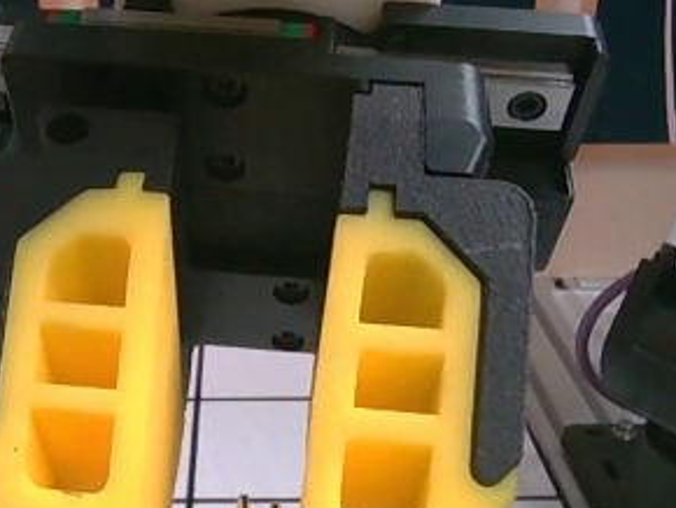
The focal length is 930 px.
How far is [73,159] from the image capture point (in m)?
0.127

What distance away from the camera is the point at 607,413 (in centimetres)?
58.3

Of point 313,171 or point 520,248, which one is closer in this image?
point 520,248

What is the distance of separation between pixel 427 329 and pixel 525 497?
0.412 metres

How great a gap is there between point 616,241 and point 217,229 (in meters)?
0.641

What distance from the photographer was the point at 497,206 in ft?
0.419

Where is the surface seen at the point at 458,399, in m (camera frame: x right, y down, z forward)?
(0.015, 0.018, 0.117)

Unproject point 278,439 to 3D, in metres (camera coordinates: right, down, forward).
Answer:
(-0.036, 0.110, 0.542)

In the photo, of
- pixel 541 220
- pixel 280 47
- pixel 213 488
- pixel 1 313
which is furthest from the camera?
pixel 213 488

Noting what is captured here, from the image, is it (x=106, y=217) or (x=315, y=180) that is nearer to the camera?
(x=106, y=217)

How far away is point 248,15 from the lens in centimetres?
15.6

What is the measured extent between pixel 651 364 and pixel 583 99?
282 millimetres

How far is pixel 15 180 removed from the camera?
0.409 ft

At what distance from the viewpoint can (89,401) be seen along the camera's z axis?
0.370 feet

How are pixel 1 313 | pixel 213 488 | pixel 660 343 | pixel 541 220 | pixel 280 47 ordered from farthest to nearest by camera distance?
pixel 213 488, pixel 660 343, pixel 541 220, pixel 280 47, pixel 1 313

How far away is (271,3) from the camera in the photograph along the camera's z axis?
0.155m

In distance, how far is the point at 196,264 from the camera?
164 mm

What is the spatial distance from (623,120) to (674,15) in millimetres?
79

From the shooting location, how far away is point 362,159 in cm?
12.9

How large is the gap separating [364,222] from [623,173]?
2.109ft

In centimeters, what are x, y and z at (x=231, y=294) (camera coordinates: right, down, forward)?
(-1.9, 0.7, 16.6)

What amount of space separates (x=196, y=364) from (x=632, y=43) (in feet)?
1.262

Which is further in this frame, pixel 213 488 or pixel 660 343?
pixel 213 488
